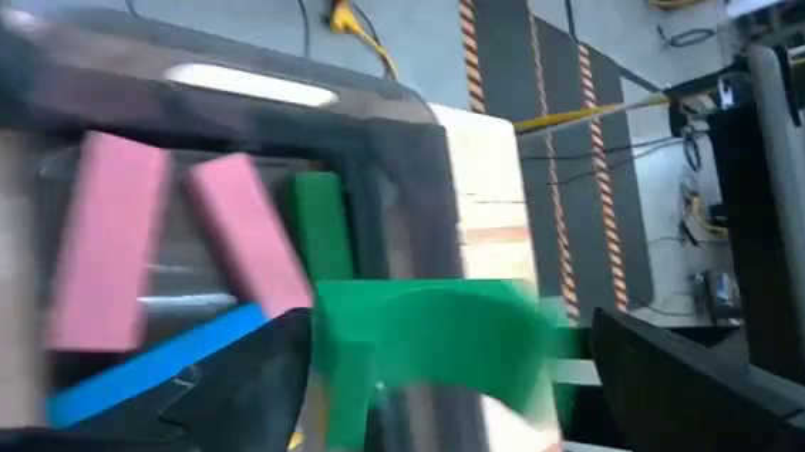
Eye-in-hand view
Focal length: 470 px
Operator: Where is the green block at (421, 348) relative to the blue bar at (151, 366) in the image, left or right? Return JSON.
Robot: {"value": "right"}
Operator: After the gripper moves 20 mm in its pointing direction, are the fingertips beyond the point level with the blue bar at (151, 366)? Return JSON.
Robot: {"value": false}
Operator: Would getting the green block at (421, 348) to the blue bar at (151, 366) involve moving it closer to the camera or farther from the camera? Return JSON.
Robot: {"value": "farther"}
